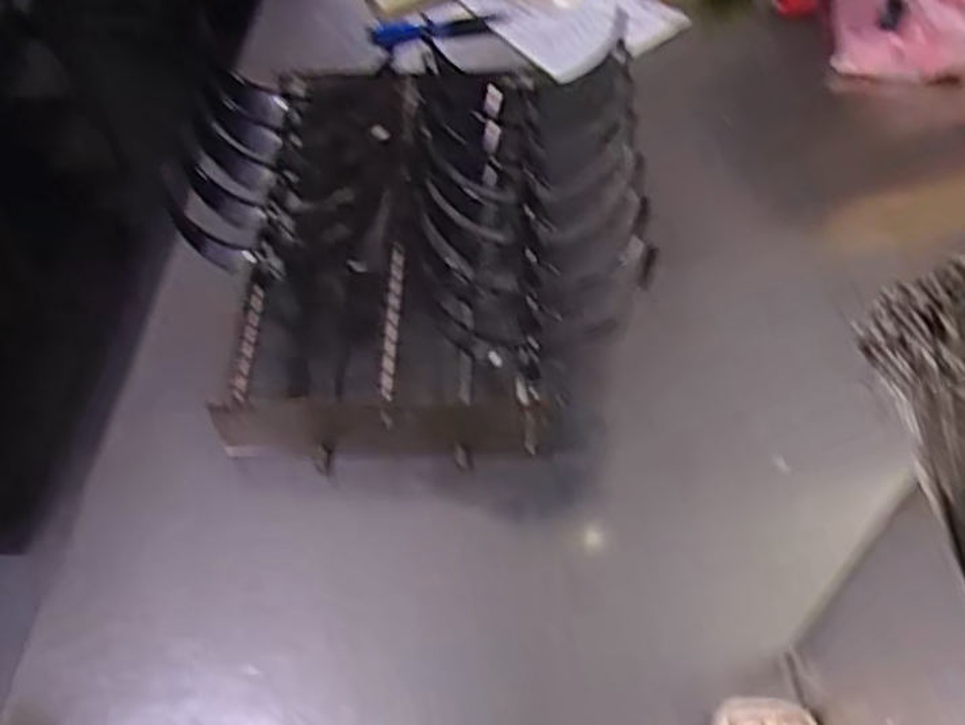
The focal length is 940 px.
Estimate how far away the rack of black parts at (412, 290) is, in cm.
65.9
